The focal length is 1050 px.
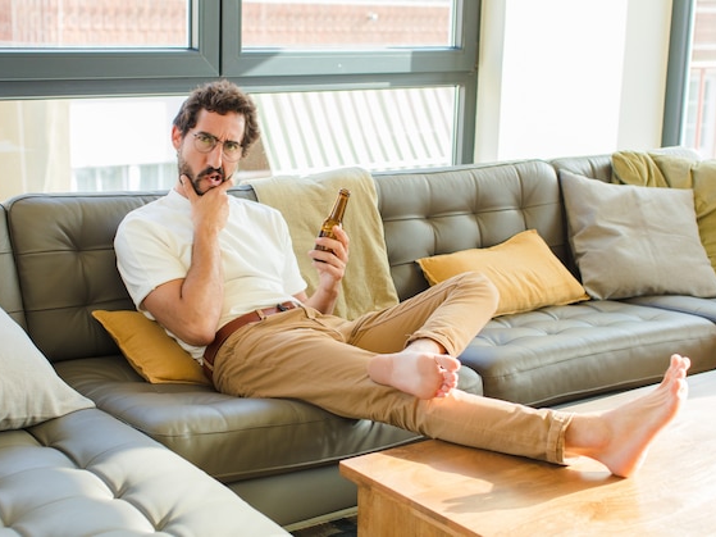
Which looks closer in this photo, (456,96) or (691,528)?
(691,528)

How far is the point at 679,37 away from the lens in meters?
4.86

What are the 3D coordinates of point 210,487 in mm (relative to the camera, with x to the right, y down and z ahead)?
(-283, 421, 2015)

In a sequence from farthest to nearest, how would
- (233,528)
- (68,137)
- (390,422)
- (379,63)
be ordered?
(379,63) → (68,137) → (390,422) → (233,528)

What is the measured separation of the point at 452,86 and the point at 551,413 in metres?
2.70

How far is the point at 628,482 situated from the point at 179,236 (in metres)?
1.33

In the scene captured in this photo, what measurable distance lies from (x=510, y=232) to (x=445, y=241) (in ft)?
1.02

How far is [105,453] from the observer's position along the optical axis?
2.17 meters

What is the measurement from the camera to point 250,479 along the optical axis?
8.06ft

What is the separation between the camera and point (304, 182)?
332 centimetres

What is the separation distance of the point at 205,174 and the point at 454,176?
44.2 inches

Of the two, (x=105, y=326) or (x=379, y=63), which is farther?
(x=379, y=63)

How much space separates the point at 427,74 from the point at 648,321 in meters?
1.65

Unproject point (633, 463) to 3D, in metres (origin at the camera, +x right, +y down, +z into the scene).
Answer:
(0.58, 0.41, 2.19)

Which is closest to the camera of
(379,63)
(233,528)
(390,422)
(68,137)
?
(233,528)

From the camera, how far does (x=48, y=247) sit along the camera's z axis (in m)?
2.82

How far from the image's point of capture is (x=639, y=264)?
12.3ft

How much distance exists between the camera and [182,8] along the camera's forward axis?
378 centimetres

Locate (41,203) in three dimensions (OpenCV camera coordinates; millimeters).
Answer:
(-863, -178, 2862)

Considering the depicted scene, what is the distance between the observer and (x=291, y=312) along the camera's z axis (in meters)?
2.85

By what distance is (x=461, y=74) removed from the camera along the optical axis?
473cm

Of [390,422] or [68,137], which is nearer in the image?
[390,422]

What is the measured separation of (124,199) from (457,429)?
4.05 feet
